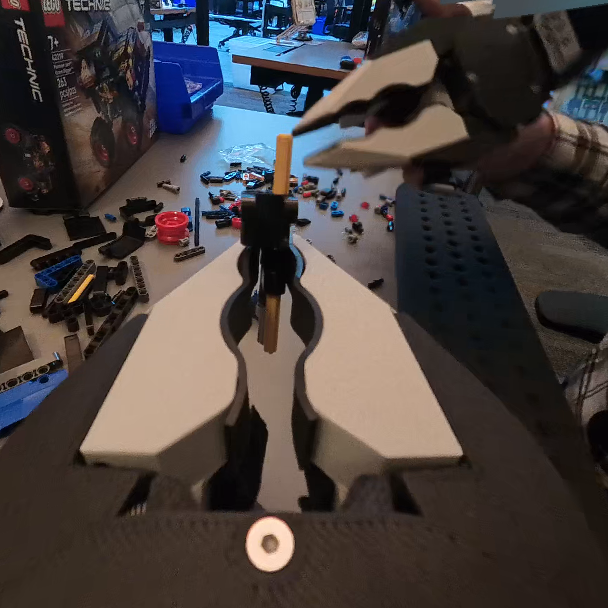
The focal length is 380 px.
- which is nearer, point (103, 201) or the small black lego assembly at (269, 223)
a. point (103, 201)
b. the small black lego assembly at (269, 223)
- b
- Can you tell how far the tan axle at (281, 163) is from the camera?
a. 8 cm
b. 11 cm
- b
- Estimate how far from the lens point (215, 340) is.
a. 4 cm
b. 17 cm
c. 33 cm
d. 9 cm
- d
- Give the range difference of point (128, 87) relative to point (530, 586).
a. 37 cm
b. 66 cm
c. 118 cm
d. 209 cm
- a
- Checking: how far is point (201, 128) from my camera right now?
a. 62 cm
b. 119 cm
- a
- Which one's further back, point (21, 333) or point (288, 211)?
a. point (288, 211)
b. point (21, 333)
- b
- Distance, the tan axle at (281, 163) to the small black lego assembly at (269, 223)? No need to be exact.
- 2 cm
